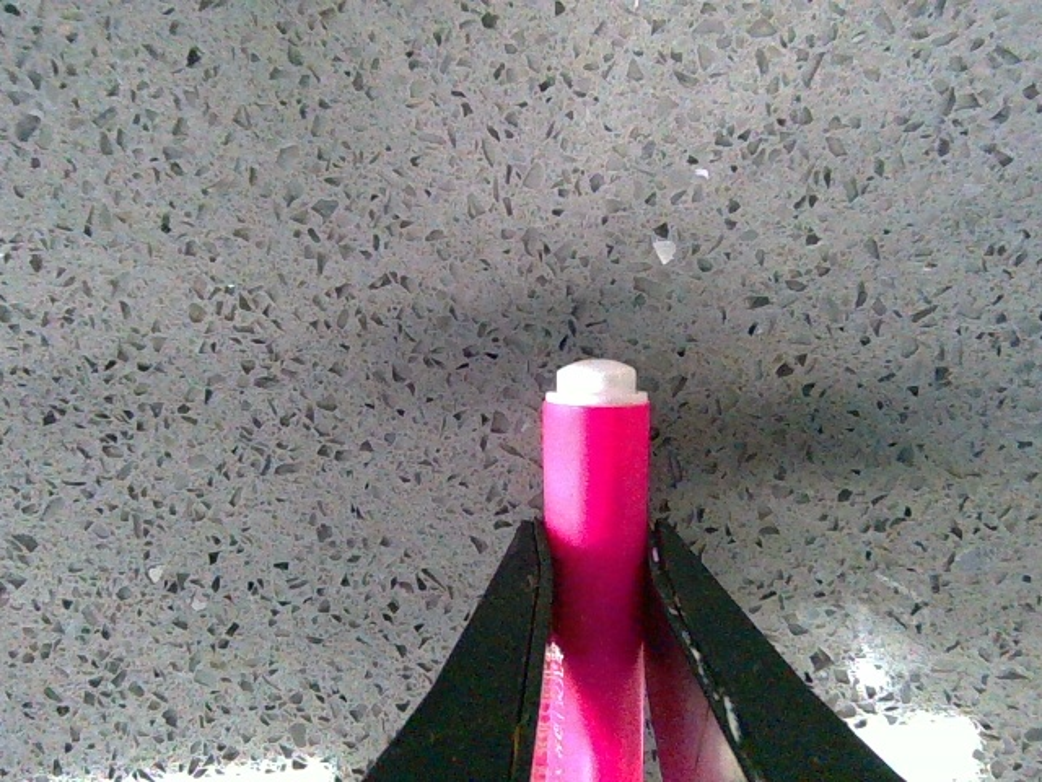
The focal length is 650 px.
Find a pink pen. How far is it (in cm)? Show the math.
Location: (595, 416)
Edge pixels: (555, 570), (643, 572)
Size in the image = √((643 - 555)² + (572 - 570)²) = 88 px
True size ≈ 1.2 cm
Distance = focal length × true size / size in the image = 650 × 1.2 / 88 = 8.9 cm
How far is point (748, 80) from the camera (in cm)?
10.2
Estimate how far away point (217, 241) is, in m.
0.11
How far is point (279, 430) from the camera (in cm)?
11.1
